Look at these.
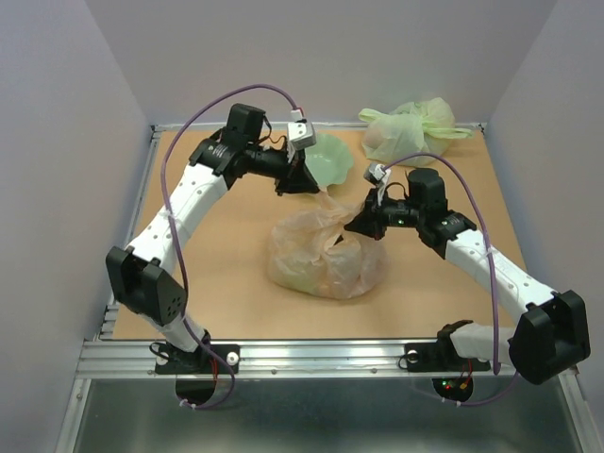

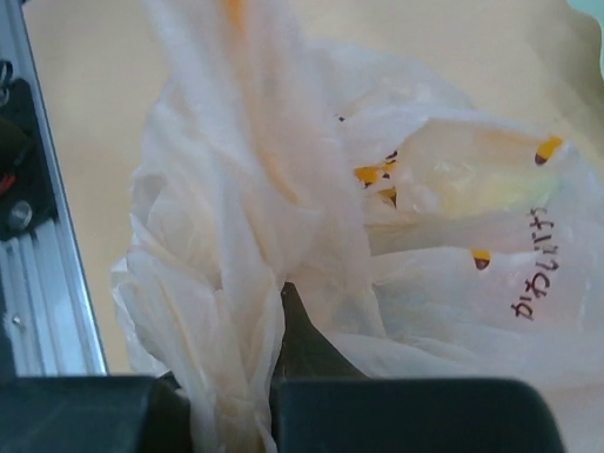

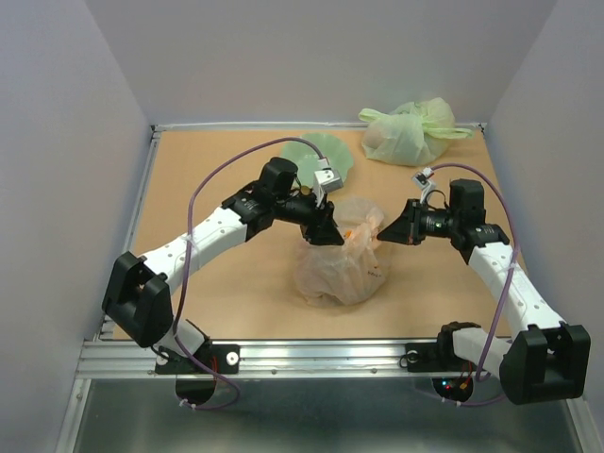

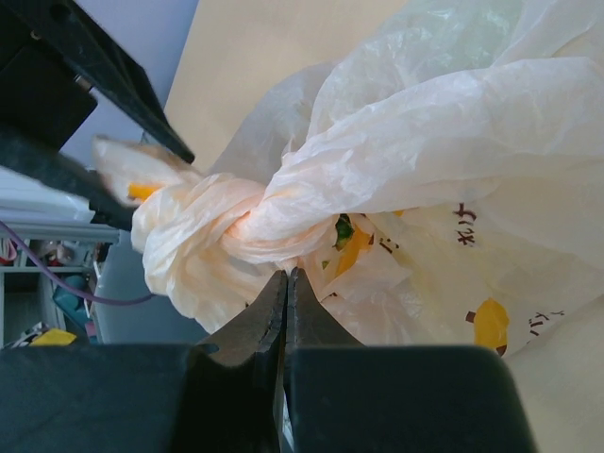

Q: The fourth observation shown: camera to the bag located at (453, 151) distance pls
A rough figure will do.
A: The range from the camera to the bag located at (453, 151) is 11 centimetres.
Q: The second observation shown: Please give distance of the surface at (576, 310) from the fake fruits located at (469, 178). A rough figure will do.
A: From the surface at (576, 310) to the fake fruits located at (469, 178) it is 8 centimetres.
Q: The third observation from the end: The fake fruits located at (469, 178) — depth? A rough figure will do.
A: Seen from the camera, the fake fruits located at (469, 178) lies at a depth of 24 centimetres.
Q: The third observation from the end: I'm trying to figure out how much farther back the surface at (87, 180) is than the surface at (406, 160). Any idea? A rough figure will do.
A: The depth of the surface at (87, 180) exceeds that of the surface at (406, 160) by 22 centimetres.
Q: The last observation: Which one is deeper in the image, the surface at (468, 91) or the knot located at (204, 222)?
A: Comparing how far the knot located at (204, 222) and the surface at (468, 91) are from the camera, the farther is the knot located at (204, 222).
